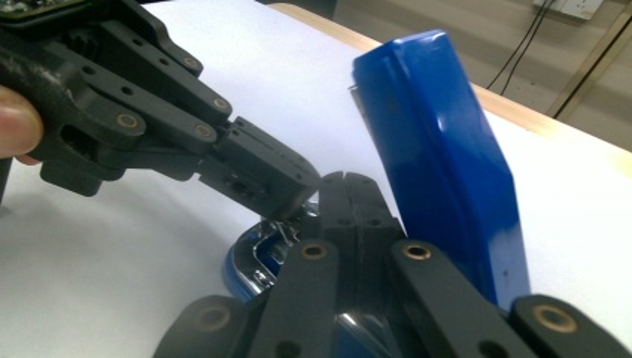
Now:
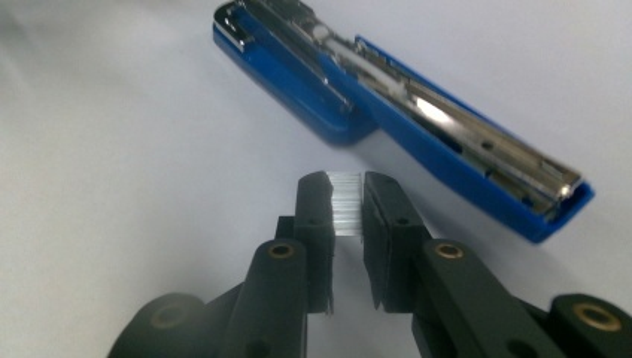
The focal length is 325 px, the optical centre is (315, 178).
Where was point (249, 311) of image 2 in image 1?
on the gripper
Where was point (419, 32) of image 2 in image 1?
hidden
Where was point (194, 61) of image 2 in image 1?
hidden
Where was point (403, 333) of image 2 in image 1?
out of view
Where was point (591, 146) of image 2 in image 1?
out of view
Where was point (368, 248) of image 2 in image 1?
on the gripper
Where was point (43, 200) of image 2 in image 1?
out of view
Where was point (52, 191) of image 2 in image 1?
out of view
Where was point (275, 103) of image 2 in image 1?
out of view
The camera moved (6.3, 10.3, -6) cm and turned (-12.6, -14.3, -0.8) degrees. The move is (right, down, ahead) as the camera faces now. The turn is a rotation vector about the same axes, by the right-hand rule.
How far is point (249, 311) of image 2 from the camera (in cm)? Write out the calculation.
Match in image 1: it moves with the camera, so can't triangulate
Depth by eye ≈ 5.3 cm
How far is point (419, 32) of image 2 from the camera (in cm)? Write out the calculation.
Match in image 1: hidden, so can't triangulate
Depth by eye ≈ 20.5 cm
